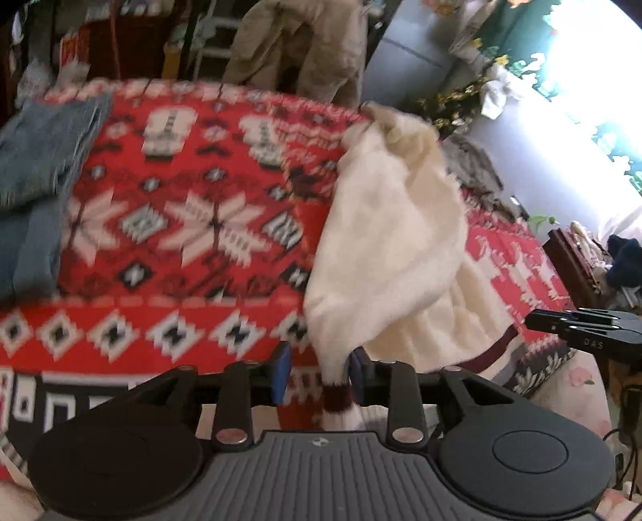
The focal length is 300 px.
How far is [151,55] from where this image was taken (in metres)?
1.077

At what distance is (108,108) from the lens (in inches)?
10.40

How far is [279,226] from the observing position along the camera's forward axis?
27.1 centimetres

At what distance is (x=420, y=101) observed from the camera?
57.34 inches

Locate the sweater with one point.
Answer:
(393, 241)

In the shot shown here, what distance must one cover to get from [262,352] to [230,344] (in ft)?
0.074

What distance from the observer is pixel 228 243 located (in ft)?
0.777

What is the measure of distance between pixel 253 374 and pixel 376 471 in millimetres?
58

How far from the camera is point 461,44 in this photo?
107.9cm

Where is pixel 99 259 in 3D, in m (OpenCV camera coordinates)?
(-0.170, -0.015, 0.181)

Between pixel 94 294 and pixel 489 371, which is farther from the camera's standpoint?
pixel 489 371

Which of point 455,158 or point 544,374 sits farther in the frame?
point 455,158

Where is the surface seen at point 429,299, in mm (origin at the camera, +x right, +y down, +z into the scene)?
(72, 14, 190)

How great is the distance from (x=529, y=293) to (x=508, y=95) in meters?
1.335

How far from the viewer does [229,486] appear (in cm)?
4.4

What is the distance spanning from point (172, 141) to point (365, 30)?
1.047m

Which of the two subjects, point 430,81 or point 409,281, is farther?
point 430,81

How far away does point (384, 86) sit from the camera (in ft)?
4.788
